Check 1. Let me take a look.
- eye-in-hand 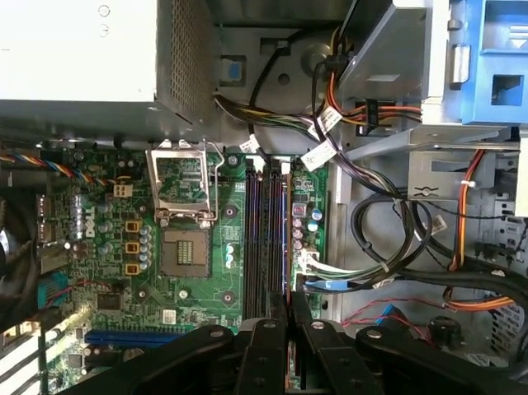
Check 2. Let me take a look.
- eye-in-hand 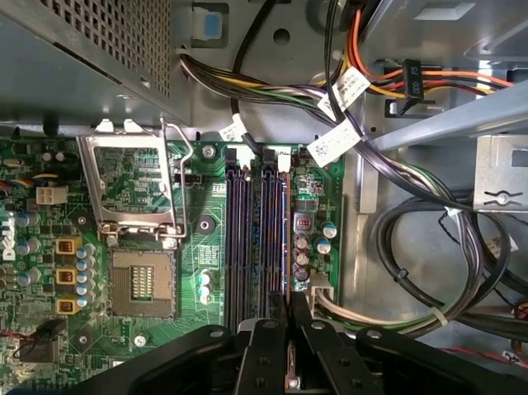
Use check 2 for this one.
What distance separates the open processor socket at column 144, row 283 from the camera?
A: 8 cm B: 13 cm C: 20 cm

C

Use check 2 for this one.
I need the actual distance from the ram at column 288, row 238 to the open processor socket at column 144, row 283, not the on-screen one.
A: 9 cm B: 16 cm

A

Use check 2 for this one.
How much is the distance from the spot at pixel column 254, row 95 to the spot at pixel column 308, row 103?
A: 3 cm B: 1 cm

A

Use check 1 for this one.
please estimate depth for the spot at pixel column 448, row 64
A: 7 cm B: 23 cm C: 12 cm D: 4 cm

C

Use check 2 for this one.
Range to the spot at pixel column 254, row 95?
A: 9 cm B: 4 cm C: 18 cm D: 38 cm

C

